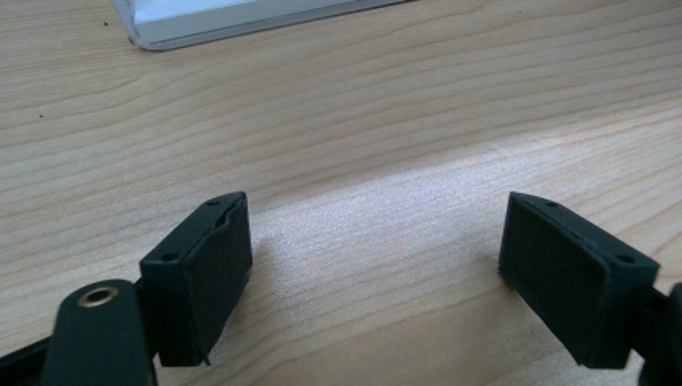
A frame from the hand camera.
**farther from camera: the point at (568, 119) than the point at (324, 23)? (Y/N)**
N

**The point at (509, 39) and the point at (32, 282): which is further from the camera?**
point at (509, 39)

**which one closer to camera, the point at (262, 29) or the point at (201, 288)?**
point at (201, 288)

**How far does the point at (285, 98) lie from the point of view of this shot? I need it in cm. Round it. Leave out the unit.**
14

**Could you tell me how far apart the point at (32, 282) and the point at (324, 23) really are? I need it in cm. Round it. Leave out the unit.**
14

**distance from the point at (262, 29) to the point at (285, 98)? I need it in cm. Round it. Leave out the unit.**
4

